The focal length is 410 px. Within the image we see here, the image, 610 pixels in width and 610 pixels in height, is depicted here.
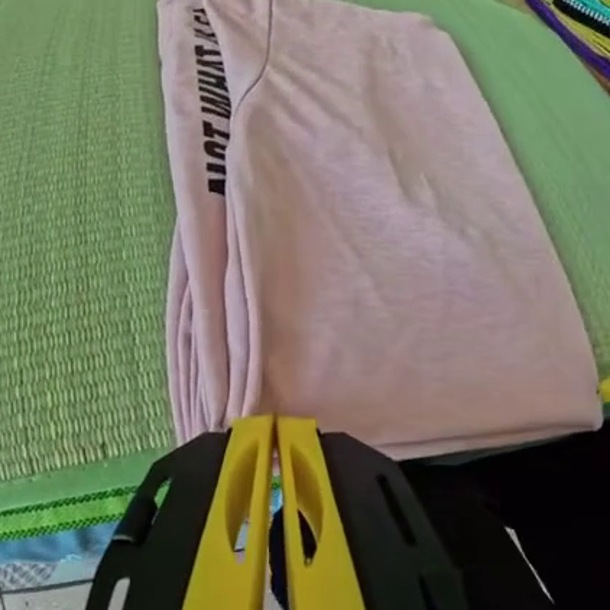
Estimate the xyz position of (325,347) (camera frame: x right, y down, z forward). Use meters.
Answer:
(0.017, 0.033, 0.325)

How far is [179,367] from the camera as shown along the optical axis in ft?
0.946

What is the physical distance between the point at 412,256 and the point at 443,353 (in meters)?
0.100

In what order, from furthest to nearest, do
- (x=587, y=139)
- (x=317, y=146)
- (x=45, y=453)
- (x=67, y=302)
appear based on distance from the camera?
(x=587, y=139), (x=317, y=146), (x=67, y=302), (x=45, y=453)

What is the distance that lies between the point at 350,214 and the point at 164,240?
0.172 metres

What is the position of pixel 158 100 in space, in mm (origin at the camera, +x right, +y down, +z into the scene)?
(-154, -239, 425)

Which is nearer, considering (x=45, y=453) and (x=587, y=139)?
(x=45, y=453)

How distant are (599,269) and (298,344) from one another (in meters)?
0.488

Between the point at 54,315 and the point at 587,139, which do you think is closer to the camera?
the point at 54,315

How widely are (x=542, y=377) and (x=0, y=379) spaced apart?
19.40 inches

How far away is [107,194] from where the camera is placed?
0.353 metres

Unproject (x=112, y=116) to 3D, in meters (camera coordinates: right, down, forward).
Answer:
(-0.197, -0.217, 0.401)

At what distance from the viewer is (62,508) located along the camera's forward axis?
224 mm

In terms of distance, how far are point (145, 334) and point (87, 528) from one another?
0.519 feet

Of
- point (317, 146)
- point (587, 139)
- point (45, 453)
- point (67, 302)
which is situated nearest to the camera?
point (45, 453)

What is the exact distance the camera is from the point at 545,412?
1.192 feet

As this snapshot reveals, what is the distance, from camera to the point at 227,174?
370 mm

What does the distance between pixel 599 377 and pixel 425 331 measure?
26.1 cm

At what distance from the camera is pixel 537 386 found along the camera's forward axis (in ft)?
1.220

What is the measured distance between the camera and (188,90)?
0.417 metres

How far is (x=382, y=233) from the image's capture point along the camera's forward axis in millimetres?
398

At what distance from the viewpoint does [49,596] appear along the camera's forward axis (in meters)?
0.751

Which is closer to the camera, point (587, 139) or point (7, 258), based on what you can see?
point (7, 258)
